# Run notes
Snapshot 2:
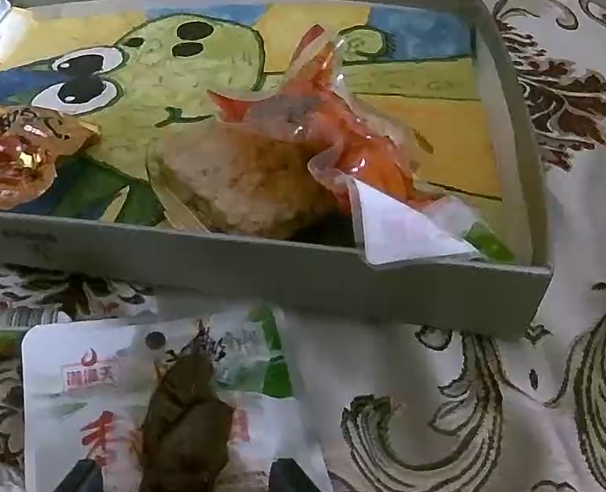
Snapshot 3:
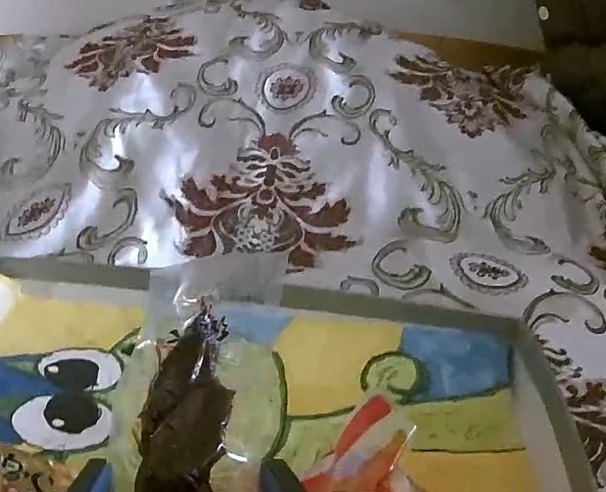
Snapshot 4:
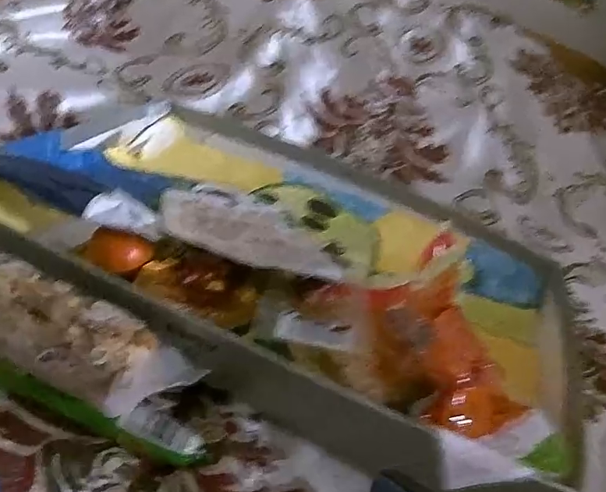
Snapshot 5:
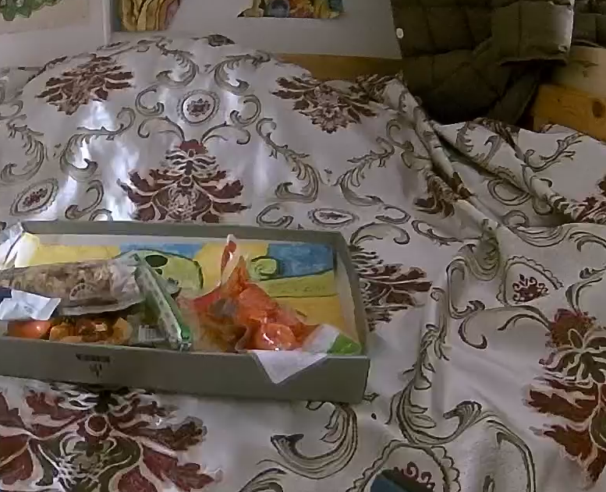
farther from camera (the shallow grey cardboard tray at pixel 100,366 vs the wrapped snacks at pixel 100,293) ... wrapped snacks
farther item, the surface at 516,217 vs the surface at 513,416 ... surface at 516,217
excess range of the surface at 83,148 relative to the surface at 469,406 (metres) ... 0.40
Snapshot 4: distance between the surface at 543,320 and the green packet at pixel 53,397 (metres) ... 0.33
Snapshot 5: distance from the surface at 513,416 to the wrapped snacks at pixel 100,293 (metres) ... 0.32
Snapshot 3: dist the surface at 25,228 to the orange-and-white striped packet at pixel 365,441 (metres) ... 0.36
